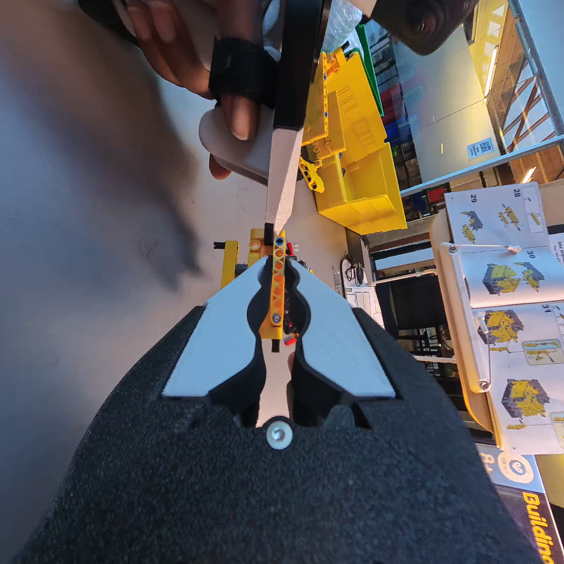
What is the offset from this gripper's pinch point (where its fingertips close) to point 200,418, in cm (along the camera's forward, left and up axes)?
(-9.3, 2.1, -4.9)

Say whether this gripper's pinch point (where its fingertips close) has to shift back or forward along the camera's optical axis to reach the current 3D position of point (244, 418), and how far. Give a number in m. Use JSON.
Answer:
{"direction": "forward", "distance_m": 0.021}

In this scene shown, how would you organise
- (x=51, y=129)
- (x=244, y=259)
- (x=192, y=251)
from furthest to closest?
(x=244, y=259)
(x=192, y=251)
(x=51, y=129)

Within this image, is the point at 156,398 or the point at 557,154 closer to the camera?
the point at 156,398

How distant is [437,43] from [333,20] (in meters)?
0.33

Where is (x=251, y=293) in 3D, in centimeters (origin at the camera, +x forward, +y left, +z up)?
(10.1, 1.3, -0.5)

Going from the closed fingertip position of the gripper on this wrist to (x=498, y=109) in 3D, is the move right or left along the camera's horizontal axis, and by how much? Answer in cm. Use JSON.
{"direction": "right", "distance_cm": 308.1}

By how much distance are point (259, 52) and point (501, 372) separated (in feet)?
1.44

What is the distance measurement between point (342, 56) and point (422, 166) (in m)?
4.26

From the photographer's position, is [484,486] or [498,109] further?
[498,109]

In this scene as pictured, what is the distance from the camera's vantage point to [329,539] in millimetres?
39

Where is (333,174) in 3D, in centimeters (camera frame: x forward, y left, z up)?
(34.1, -7.4, 15.5)

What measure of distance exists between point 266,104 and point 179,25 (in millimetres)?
57

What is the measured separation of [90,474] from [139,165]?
0.15m

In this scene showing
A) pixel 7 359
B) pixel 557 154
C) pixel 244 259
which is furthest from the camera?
pixel 557 154

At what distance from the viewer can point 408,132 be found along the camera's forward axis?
3993 mm

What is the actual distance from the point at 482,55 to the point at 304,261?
5475 mm

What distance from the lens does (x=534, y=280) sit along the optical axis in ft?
1.07

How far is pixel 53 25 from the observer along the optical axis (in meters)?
0.12

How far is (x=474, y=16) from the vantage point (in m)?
3.61

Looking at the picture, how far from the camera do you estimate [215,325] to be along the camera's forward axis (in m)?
0.09

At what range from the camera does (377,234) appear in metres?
2.56

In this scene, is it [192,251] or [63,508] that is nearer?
[63,508]

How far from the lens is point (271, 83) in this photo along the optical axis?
4.75 inches

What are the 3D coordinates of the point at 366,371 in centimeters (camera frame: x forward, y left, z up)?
(7.0, -2.5, -2.6)

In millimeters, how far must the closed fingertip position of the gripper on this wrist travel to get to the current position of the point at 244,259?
68

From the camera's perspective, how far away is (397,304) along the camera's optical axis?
2.20 metres
